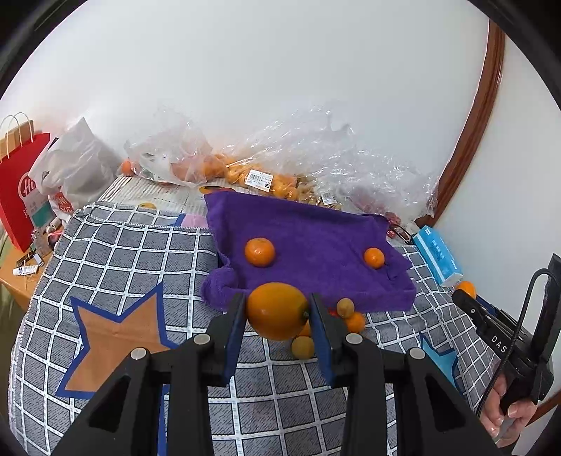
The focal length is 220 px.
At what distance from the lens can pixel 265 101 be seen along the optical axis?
42.0cm

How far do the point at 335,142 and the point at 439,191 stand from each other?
1.546 ft

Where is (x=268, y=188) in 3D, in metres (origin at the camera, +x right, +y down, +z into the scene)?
(-0.018, -0.117, 0.448)

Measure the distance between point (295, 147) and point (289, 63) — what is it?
0.211 m

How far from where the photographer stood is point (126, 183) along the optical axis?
353 millimetres

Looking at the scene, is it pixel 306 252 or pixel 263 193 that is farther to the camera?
pixel 263 193

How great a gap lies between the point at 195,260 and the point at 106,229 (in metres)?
0.158

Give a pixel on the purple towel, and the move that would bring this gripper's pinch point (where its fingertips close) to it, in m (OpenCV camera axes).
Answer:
[315,245], offset (0.067, -0.031, 0.244)

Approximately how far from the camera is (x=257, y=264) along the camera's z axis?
0.954 ft

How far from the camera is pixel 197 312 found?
0.221m

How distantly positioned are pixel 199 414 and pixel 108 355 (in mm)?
194

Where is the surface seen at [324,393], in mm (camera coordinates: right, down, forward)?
(52, 163, 189)

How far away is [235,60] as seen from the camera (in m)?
0.341

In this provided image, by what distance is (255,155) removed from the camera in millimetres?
443

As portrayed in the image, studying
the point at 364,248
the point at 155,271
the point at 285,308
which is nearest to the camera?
the point at 285,308

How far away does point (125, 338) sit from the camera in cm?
16.9

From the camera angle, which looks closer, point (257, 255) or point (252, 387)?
point (252, 387)

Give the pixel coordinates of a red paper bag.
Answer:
(20, 189)

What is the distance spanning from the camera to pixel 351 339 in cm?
7.4
